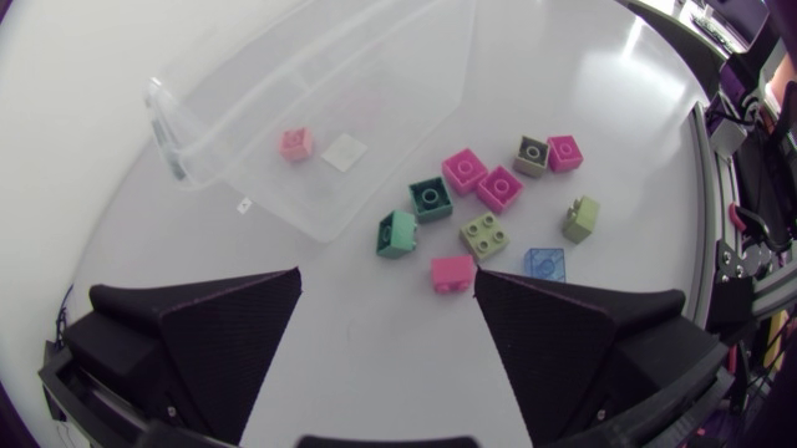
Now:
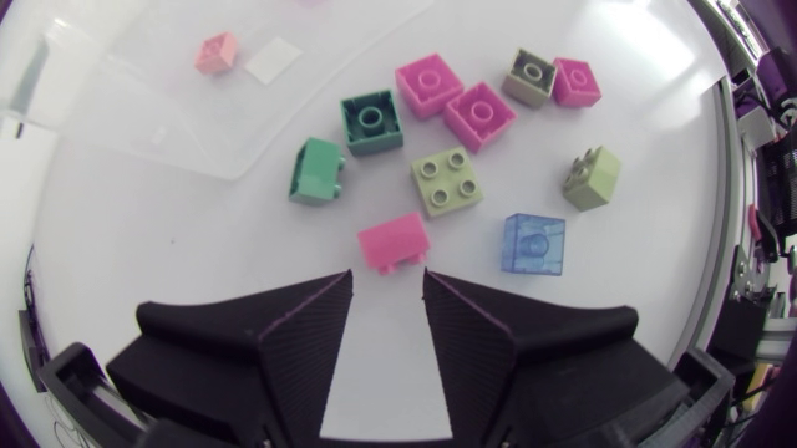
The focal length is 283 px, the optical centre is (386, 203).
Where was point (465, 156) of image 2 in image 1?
[493, 217]
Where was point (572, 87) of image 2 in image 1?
[561, 158]
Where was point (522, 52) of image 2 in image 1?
[524, 138]
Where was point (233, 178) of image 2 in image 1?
[326, 241]
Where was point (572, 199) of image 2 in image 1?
[569, 236]
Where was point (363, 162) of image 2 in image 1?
[425, 228]
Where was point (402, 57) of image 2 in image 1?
[444, 152]
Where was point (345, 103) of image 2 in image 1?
[412, 187]
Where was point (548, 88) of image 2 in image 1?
[544, 162]
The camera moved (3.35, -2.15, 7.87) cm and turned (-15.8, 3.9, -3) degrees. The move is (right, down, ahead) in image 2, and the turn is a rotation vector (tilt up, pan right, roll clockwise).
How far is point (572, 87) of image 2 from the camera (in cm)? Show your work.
Match in image 1: (561, 158)
Lens distortion: too large to triangulate
Estimated depth ≈ 15.7 cm
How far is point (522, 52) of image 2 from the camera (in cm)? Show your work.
Match in image 1: (524, 138)
Lens distortion: too large to triangulate
Estimated depth ≈ 15.9 cm
